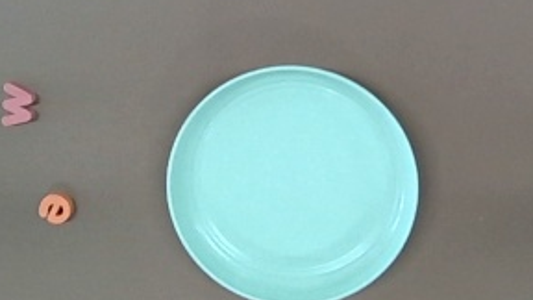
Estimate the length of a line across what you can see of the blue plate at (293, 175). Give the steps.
Actual size: about 19.8 cm
Opposite edges: (167, 187), (417, 187)
Size in pixels = 417 - 167 = 250 px
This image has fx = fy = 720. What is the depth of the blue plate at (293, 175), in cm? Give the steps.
Distance from the camera = focal length * actual size / size in pixels = 720 * 19.8 / 250 = 57.0 cm
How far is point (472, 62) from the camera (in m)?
0.567
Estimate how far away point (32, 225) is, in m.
0.598
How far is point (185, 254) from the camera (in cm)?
60.0
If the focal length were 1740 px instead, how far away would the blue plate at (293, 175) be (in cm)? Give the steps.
Distance from the camera = focal length * actual size / size in pixels = 1740 * 19.8 / 250 = 137.8 cm
